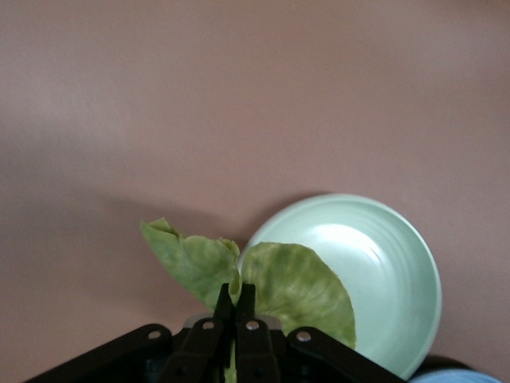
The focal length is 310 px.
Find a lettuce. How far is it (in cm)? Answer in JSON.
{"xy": [300, 291], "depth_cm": 16.5}
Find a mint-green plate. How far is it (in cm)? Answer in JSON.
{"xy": [383, 262], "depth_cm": 30.2}
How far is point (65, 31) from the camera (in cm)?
27.5
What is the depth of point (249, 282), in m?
0.16
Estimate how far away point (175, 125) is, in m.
0.29
